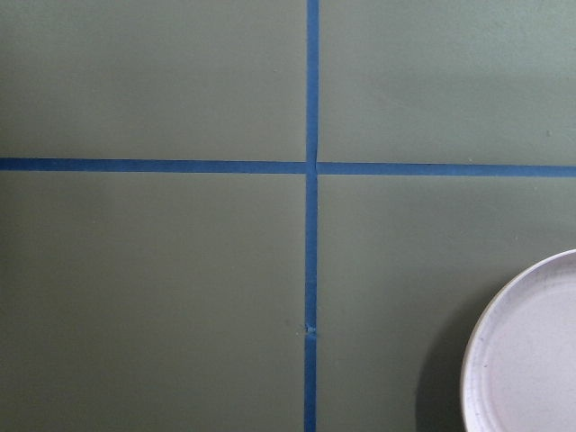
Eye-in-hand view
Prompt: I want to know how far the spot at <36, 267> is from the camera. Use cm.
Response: 32.9

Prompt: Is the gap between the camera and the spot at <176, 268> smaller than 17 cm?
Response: No.

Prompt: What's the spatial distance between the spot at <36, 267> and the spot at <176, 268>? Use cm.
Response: 10.9

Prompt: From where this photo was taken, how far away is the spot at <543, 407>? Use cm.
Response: 35.3

